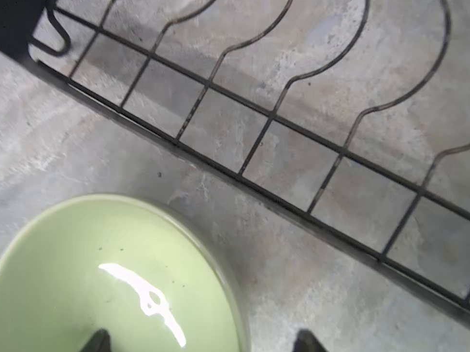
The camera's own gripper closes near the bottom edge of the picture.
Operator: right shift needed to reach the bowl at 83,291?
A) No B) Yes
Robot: A
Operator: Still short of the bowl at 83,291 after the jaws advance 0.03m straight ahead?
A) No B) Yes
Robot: B
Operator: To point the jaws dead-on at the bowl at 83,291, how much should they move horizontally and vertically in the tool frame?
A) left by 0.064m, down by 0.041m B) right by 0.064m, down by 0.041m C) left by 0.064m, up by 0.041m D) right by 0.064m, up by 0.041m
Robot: A
